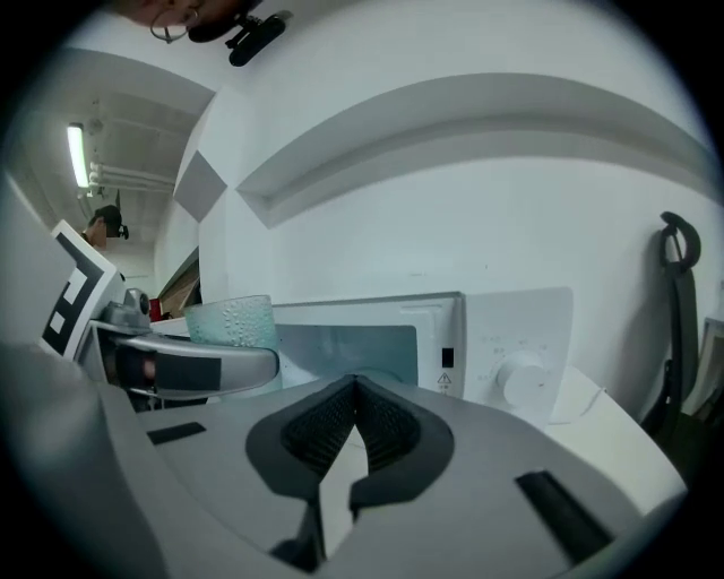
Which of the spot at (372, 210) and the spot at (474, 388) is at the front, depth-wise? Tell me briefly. Closer: the spot at (474, 388)
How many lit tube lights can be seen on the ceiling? One
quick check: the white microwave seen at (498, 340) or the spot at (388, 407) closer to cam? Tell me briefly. The spot at (388, 407).
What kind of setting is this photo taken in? It is indoors, in a room with white walls.
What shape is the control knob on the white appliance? Round
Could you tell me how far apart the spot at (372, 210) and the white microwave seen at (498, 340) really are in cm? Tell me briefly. 45.0 cm or so.
